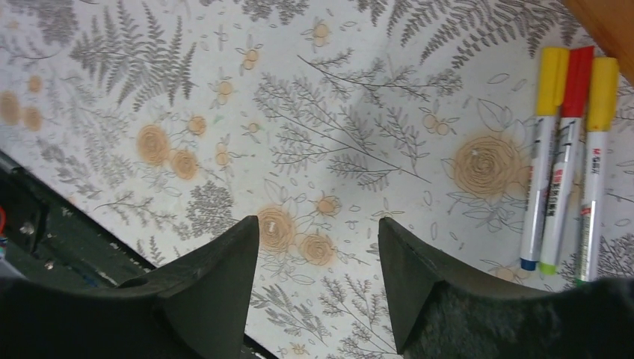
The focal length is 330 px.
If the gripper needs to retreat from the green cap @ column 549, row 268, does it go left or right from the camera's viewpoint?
left

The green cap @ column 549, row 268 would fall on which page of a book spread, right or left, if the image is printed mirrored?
left

